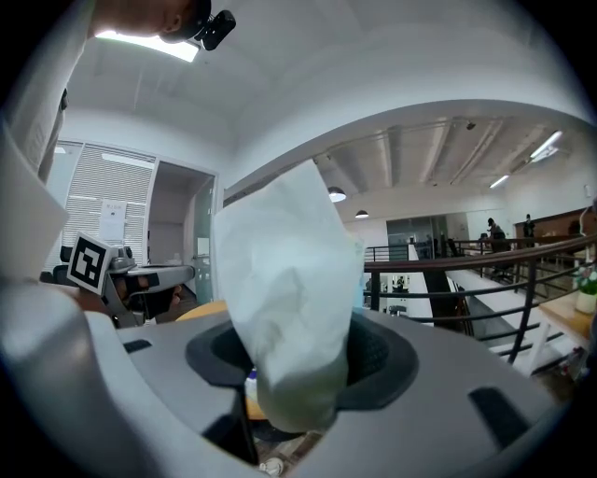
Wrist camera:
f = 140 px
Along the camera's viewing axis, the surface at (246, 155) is 165 cm out.
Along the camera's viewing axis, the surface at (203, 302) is 196 cm out.
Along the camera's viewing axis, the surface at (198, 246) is 208 cm out.
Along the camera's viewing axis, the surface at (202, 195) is 205 cm out.
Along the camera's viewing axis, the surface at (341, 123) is 89 cm out.
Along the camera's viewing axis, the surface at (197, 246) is 211 cm out.
